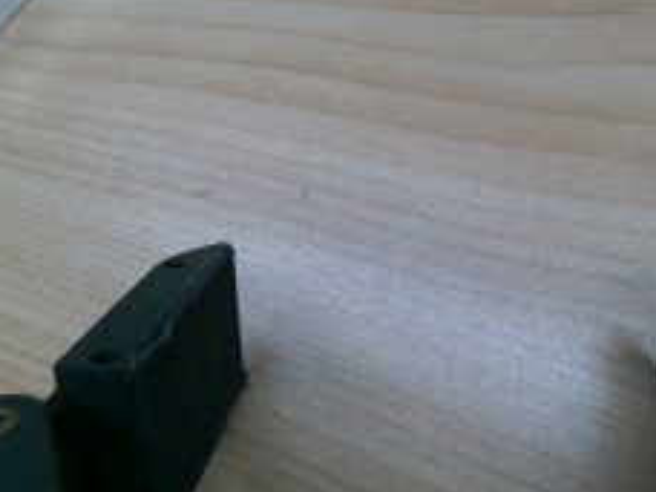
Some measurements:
(1) What's the camera's distance to point x=481, y=12?
a. 8.4cm b. 2.8cm c. 4.8cm d. 14.6cm
Solution: d.
(2) What's the straight distance from point x=550, y=93 over to point x=67, y=372?
a. 5.1cm b. 2.4cm c. 11.0cm d. 23.6cm
Solution: c.
(3) For this image, is the camera closer to point x=44, y=41 or not, when compared with point x=67, y=372?
a. No b. Yes
Solution: a.
